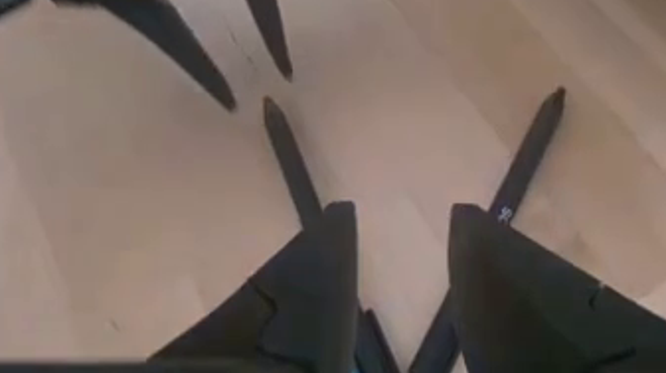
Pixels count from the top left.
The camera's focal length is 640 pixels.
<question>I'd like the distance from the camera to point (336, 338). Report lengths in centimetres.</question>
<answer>7.5 cm</answer>
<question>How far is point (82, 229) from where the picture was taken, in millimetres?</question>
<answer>282 mm</answer>
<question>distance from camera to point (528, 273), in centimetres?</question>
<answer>7.7 cm</answer>
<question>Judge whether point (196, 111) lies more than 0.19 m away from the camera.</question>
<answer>yes</answer>
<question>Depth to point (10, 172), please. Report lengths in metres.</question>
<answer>0.298 m</answer>
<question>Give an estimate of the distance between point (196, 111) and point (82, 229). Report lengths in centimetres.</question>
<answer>7.2 cm</answer>
